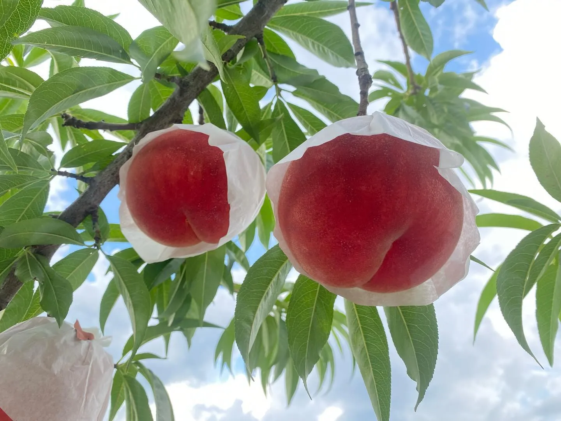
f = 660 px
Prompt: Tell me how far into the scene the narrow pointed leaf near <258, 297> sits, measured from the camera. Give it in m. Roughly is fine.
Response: 0.36 m

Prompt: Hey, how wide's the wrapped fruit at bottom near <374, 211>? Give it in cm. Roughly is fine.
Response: 10 cm

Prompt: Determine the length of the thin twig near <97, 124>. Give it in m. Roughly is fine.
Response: 0.05 m

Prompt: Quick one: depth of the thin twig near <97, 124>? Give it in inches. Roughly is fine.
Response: 16 in

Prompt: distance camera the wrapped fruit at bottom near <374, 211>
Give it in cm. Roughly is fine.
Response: 29 cm

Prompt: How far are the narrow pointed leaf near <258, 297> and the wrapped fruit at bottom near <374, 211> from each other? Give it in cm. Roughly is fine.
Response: 10 cm

